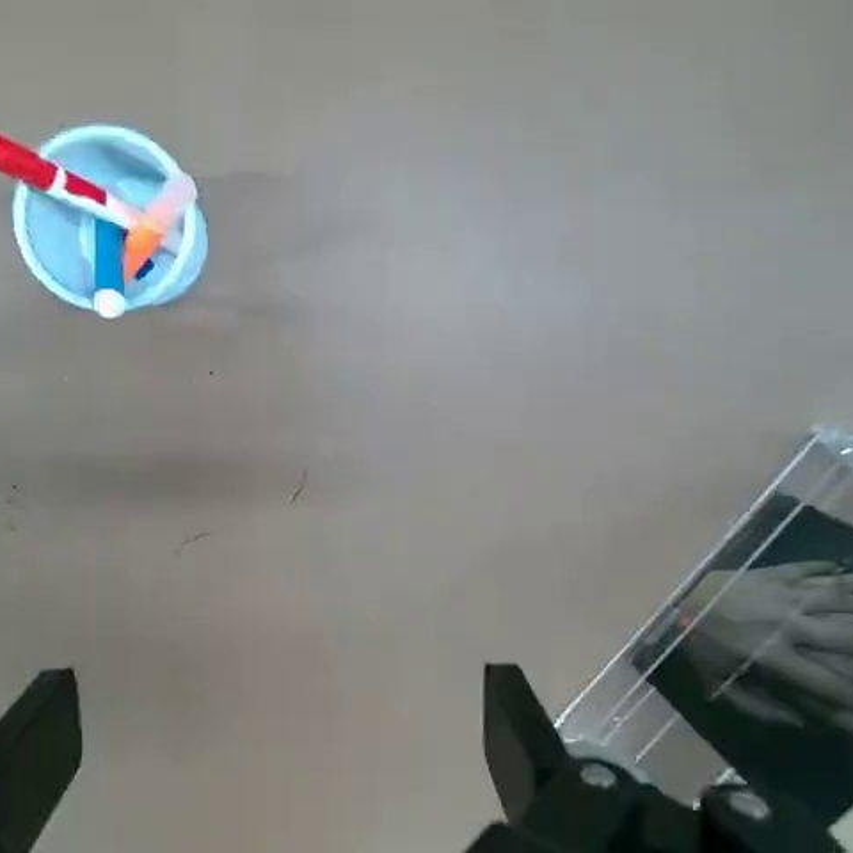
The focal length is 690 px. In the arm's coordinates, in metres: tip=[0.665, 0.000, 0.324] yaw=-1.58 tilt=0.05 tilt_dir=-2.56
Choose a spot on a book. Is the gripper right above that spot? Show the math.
Book: at (779, 647)
Going straight down, the gripper lands at: (300, 436)
Error right in the picture ~ 0.295 m
Error up in the picture ~ -0.126 m
Picture right, in the arm's axes = (cos(yaw), sin(yaw)) = (cos(-1.58), sin(-1.58)) = (-0.009, -1.000)
Picture up, in the arm's axes = (-sin(yaw), cos(yaw)) = (1.000, -0.009)
Move = error right * picture right + error up * picture up = 0.295 * (-0.009, -1.000) + (-0.126) * (1.000, -0.009) = (-0.129, -0.294) m
Goal = tip + move = (0.665, 0.000) + (-0.129, -0.294) = (0.536, -0.294) m
Length of the move = sqrt((-0.129)**2 + (-0.294)**2) = 0.321 m
Lined up (within 0.02 m)? 0.321 >= 0.02, so no
